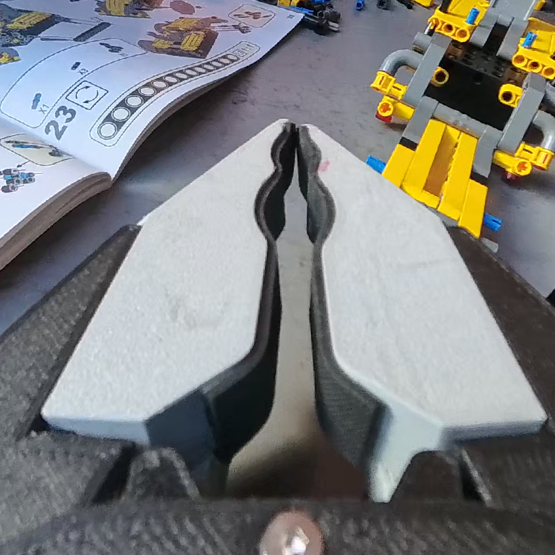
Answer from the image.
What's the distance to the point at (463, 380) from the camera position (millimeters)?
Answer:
The point at (463, 380) sits about 72 millimeters away.
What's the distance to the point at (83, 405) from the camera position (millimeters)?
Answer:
The point at (83, 405) sits about 71 millimeters away.
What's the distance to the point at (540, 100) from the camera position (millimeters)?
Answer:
The point at (540, 100) sits about 220 millimeters away.
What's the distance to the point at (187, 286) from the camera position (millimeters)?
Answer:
The point at (187, 286) sits about 86 millimeters away.
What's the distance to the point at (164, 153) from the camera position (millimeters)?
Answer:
The point at (164, 153) sits about 201 millimeters away.
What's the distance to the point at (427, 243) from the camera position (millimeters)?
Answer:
The point at (427, 243) sits about 91 millimeters away.
